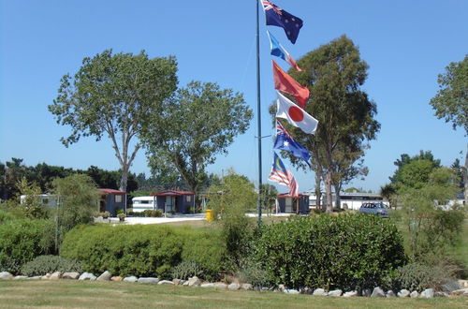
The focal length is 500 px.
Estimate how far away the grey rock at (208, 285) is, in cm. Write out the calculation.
Opposite edges: (200, 285), (214, 285)
Real span: about 27.9 cm
Span in the image = 214 - 200 = 14 px
Depth = focal length * real span / span in the image = 500 * 27.9 / 14 = 996.4 cm
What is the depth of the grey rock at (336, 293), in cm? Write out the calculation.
Opposite edges: (328, 293), (342, 293)
Real span: about 27.5 cm
Span in the image = 342 - 328 = 14 px
Depth = focal length * real span / span in the image = 500 * 27.5 / 14 = 982.1 cm
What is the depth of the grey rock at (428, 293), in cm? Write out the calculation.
Opposite edges: (420, 294), (434, 294)
Real span: about 26.1 cm
Span in the image = 434 - 420 = 14 px
Depth = focal length * real span / span in the image = 500 * 26.1 / 14 = 932.1 cm
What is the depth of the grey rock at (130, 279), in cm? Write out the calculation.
Opposite edges: (123, 278), (138, 278)
Real span: about 30.9 cm
Span in the image = 138 - 123 = 15 px
Depth = focal length * real span / span in the image = 500 * 30.9 / 15 = 1030.0 cm
